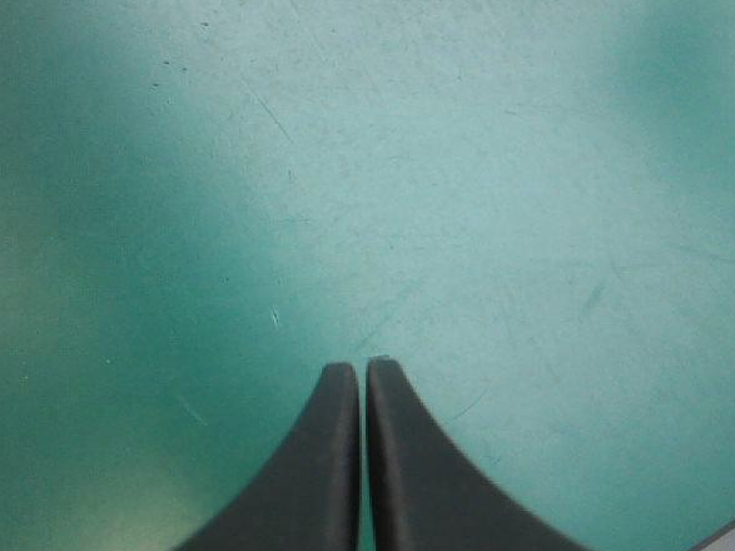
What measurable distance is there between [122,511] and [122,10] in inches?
9.88

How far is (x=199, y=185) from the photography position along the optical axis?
0.987 feet

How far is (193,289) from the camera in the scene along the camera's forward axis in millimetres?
289

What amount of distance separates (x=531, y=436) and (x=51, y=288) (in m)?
0.228

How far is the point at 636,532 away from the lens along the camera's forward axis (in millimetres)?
259

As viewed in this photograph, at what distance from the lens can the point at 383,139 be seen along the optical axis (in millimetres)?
302

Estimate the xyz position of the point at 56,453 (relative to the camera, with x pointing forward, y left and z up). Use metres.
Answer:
(0.275, 0.136, -0.078)

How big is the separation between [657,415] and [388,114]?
181mm

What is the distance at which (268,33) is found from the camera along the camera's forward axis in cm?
31.8

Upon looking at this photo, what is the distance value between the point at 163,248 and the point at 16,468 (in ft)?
0.372

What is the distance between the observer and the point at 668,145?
0.295m

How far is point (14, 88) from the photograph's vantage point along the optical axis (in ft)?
1.045

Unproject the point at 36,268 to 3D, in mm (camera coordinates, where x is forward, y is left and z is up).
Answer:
(295, 158, 3)

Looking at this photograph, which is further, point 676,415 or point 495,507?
point 676,415

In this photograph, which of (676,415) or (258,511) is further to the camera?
(676,415)

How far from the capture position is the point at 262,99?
1.017 ft

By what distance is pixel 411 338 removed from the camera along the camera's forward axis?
0.917 feet

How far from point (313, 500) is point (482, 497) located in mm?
20

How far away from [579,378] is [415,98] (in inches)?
6.01

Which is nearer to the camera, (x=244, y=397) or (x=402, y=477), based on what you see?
(x=402, y=477)

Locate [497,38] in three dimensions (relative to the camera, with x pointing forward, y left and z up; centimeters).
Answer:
(31.2, -6.6, 12.1)
